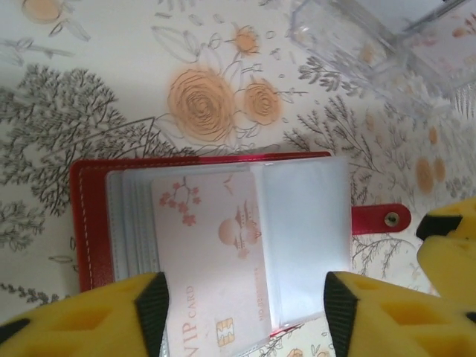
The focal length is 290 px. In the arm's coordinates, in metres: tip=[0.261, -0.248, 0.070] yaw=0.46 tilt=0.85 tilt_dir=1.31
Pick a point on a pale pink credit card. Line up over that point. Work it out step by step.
Pale pink credit card: at (212, 238)
Going straight down, the gripper lands at: (185, 268)
Error right in the image: about 0.014 m
Error up in the image: about 0.013 m
Image right, in the arm's axes = (cos(yaw), sin(yaw)) = (cos(0.46), sin(0.46)) = (0.896, 0.444)
Image up, in the arm's axes = (-sin(yaw), cos(yaw)) = (-0.444, 0.896)
Move = error right * image right + error up * image up = 0.014 * (0.896, 0.444) + 0.013 * (-0.444, 0.896) = (0.007, 0.018) m
New position = tip + move = (0.261, -0.248) + (0.007, 0.018) = (0.268, -0.230) m
Length of the move = sqrt(0.007^2 + 0.018^2) = 0.019 m
Lined up before the move (within 0.02 m)? 0.019 < 0.02, so yes
